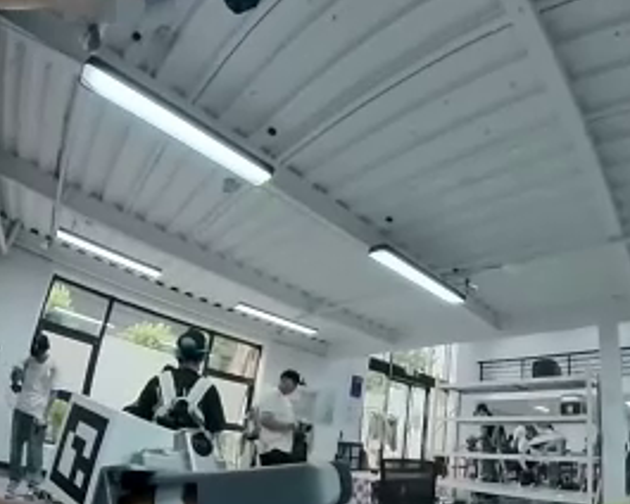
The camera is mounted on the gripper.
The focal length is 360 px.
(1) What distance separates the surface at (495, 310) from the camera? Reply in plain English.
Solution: In camera coordinates, the surface at (495, 310) has a depth of 166.6 inches.
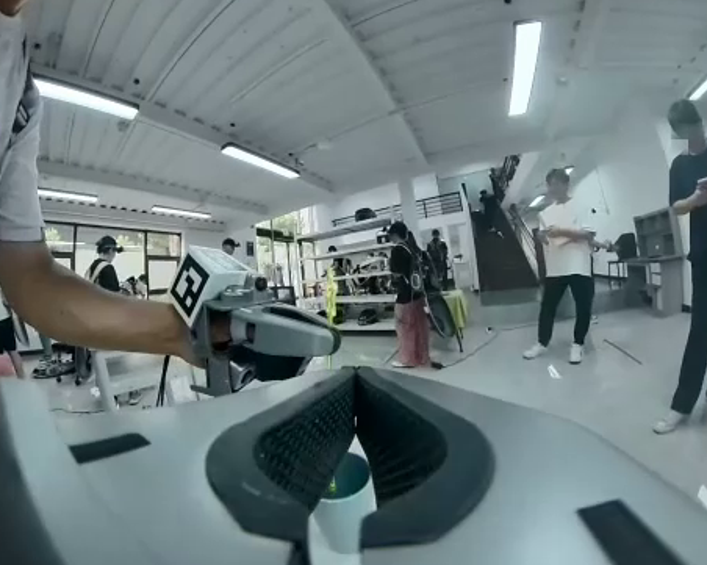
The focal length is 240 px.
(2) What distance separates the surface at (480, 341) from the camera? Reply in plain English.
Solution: In camera coordinates, the surface at (480, 341) has a depth of 117.2 inches.
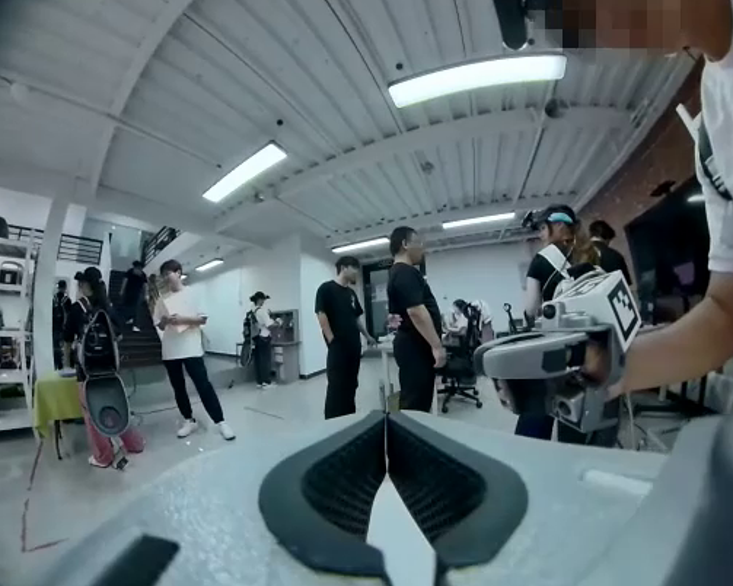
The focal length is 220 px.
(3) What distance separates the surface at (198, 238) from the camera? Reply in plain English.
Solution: In camera coordinates, the surface at (198, 238) has a depth of 150.4 inches.
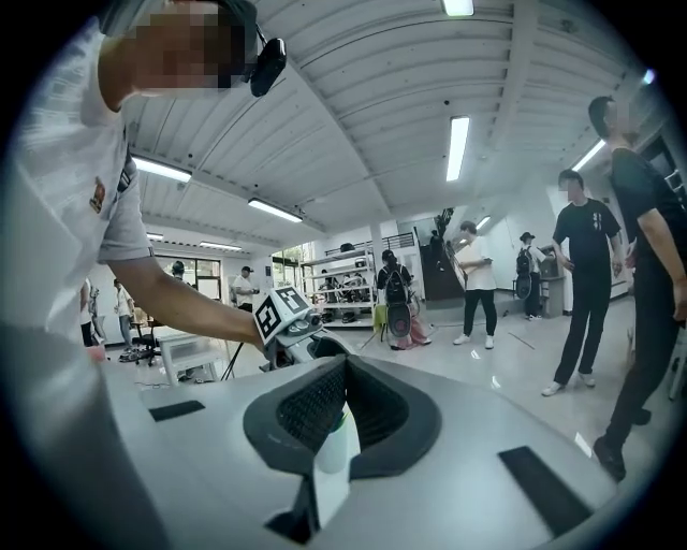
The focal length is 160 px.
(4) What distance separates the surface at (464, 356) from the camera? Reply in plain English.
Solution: In camera coordinates, the surface at (464, 356) has a depth of 70.1 inches.
